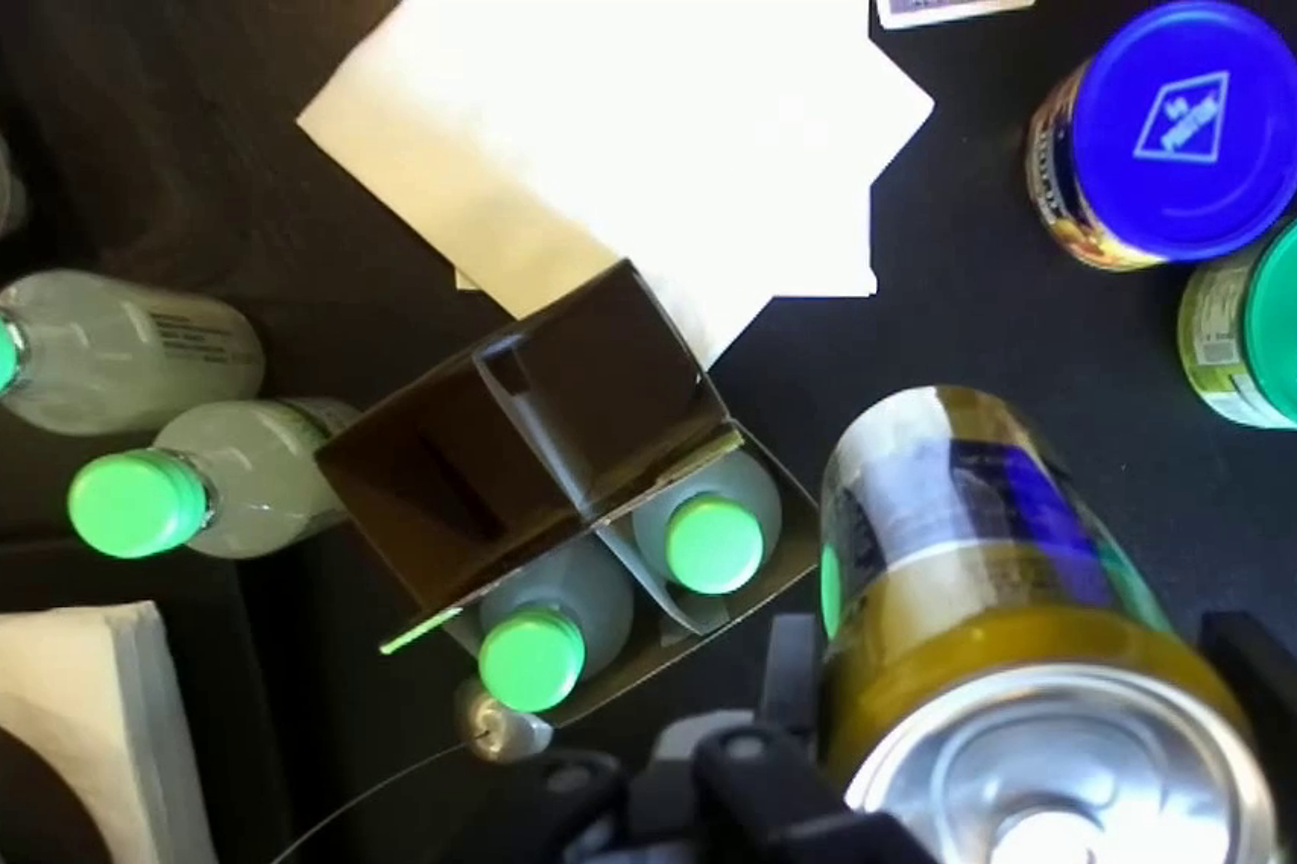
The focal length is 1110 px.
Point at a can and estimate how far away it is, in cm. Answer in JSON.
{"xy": [1171, 126], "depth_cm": 39.3}
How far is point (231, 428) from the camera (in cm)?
33.1
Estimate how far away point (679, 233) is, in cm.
42.9
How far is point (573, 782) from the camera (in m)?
0.114
